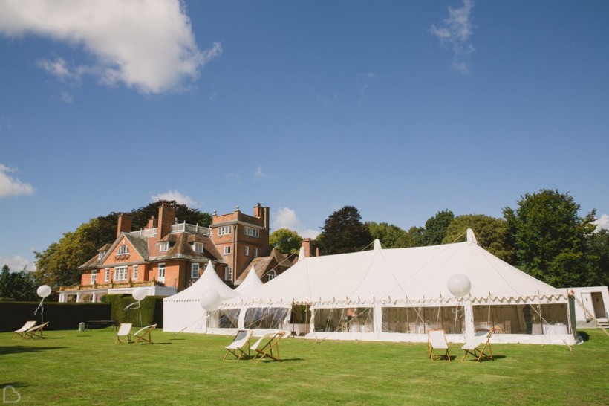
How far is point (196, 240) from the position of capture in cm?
3869

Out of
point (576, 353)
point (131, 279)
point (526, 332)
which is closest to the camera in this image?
point (576, 353)

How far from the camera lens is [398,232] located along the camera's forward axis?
52250mm

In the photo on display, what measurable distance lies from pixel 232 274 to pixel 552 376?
108 ft

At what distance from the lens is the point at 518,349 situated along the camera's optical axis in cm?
1258

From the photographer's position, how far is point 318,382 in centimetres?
709

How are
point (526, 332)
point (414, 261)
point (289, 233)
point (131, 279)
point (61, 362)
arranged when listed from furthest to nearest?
1. point (289, 233)
2. point (131, 279)
3. point (414, 261)
4. point (526, 332)
5. point (61, 362)

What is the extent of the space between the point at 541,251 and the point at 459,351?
24076 millimetres

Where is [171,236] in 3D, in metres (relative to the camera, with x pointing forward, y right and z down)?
(38.69, -11.87, 2.96)

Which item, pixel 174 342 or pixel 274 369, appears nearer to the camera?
pixel 274 369

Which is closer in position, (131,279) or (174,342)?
(174,342)

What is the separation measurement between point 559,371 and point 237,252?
108 ft

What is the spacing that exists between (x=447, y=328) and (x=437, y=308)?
79 centimetres

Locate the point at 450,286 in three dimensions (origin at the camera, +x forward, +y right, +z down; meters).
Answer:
(12.02, 4.06, 2.32)

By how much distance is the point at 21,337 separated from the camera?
1853 cm

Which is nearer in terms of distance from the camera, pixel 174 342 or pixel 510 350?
pixel 510 350

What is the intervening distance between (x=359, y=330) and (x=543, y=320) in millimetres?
6506

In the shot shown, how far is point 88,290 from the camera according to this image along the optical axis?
128ft

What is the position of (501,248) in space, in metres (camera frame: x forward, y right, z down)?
(37.91, 17.30, 4.01)

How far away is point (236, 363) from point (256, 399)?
13.1ft

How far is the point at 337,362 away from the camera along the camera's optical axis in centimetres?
983

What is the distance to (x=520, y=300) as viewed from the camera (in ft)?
46.5

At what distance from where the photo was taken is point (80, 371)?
26.8 ft
